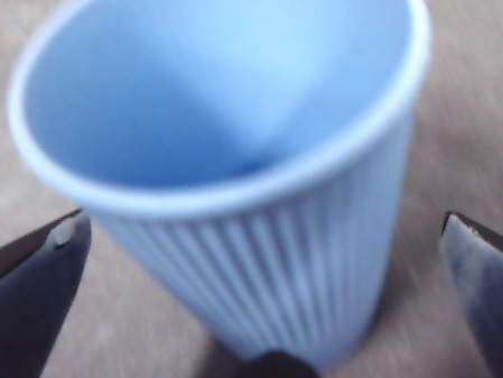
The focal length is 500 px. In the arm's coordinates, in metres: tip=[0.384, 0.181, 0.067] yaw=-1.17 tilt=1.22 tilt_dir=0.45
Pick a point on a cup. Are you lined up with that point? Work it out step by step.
Cup: pixel (238, 138)
Going straight down, the gripper lands at: (289, 320)
Gap right in the picture ≈ -0.010 m
Gap up in the picture ≈ 0.037 m
Picture right, in the arm's axes = (cos(yaw), sin(yaw)) = (cos(-1.17), sin(-1.17)) = (0.390, -0.921)
Picture up, in the arm's axes = (-sin(yaw), cos(yaw)) = (0.921, 0.390)
Move = gap right × picture right + gap up × picture up = -0.010 × (0.390, -0.921) + 0.037 × (0.921, 0.390) = (0.030, 0.024) m
Goal = tip + move = (0.384, 0.181) + (0.030, 0.024) = (0.414, 0.205) m
Distance to move = √(0.030² + 0.024²) = 0.038 m
Lined up (within 0.02 m)? 0.038 ≥ 0.02, so no
